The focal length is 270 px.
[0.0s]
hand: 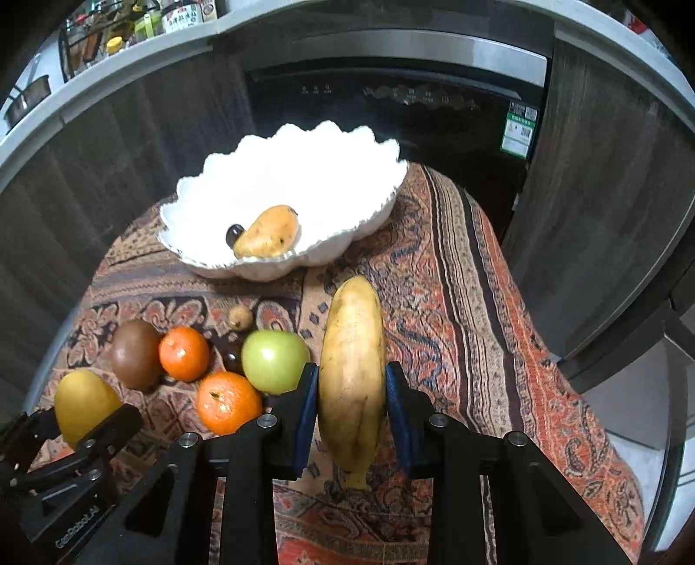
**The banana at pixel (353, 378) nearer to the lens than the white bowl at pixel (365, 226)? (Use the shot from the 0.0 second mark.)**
Yes.

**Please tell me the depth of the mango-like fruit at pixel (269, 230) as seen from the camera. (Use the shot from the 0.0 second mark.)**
Approx. 23.8 centimetres.

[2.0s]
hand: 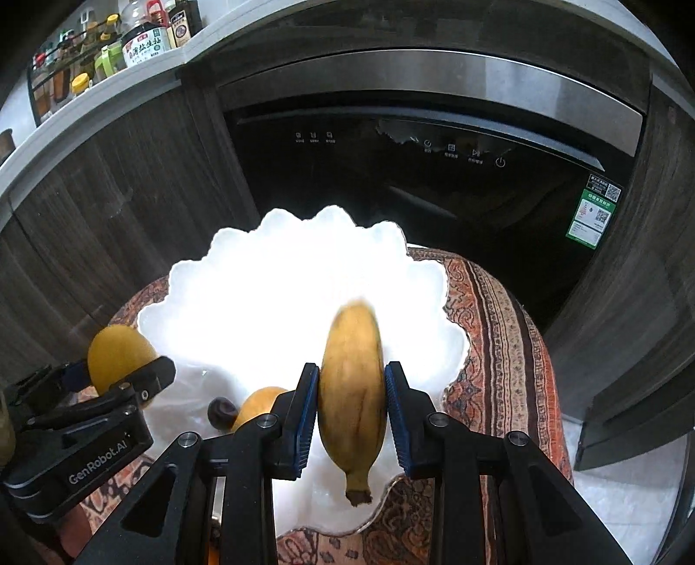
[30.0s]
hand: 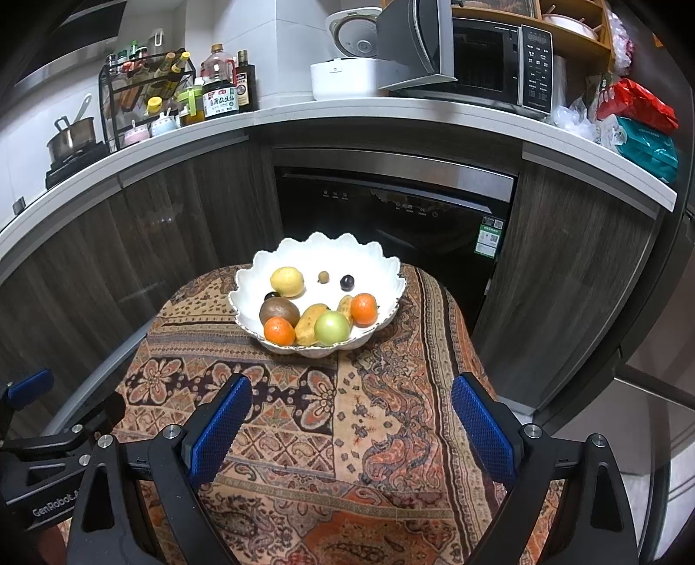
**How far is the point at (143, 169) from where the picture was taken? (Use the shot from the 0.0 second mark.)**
Approx. 37.5 centimetres.

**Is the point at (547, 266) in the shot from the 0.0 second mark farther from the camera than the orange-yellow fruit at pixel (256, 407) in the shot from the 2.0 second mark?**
Yes.

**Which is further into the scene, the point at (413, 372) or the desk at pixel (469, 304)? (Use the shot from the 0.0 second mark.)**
The desk at pixel (469, 304).

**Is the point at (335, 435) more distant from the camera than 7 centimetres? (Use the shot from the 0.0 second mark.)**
Yes.

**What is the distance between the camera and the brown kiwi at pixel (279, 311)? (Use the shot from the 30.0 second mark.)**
Approx. 39.0 centimetres.

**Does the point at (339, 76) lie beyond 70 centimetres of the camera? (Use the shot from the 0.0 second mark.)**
No.

